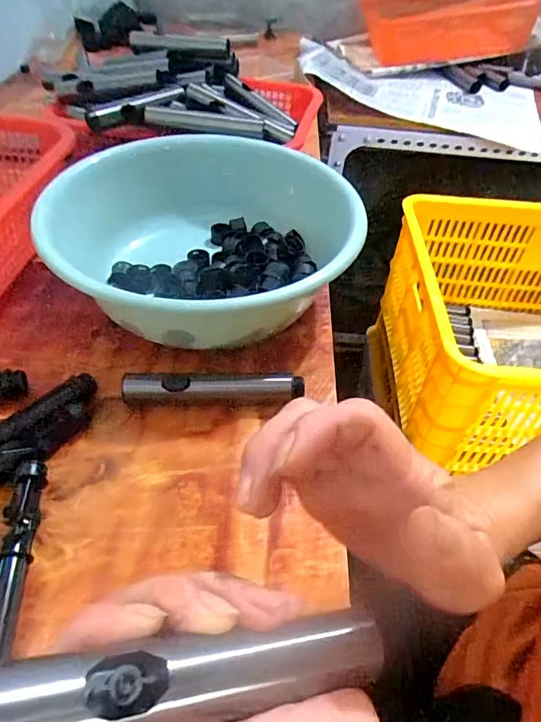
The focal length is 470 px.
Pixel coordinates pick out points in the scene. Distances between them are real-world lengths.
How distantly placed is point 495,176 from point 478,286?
234mm

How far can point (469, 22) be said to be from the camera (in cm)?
102.4

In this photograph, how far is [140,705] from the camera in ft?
0.434

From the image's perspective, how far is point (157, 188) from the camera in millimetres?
550

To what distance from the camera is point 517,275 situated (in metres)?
0.904

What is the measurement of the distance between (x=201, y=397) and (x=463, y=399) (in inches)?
13.57

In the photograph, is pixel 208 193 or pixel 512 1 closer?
pixel 208 193

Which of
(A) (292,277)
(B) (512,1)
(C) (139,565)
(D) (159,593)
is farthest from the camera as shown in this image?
(B) (512,1)

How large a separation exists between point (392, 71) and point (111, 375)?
0.990 m

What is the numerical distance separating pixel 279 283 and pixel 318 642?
0.353 m

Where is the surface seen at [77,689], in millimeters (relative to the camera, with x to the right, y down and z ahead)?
(-53, 90, 130)

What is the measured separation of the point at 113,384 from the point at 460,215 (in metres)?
0.679

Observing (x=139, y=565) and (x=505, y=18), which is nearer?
(x=139, y=565)

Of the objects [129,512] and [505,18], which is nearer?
[129,512]

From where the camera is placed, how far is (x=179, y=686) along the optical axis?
143mm

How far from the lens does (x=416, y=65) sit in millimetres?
1044

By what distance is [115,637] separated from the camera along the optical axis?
148 millimetres

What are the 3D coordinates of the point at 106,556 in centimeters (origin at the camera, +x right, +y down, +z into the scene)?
(-10.8, 12.9, 31.3)

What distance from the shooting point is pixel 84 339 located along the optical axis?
0.459 meters

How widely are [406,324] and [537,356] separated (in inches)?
11.64

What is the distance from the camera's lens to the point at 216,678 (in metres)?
0.150

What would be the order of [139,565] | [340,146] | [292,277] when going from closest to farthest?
[139,565], [292,277], [340,146]

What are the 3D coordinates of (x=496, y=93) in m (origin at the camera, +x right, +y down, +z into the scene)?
(0.480, -0.568, 1.008)
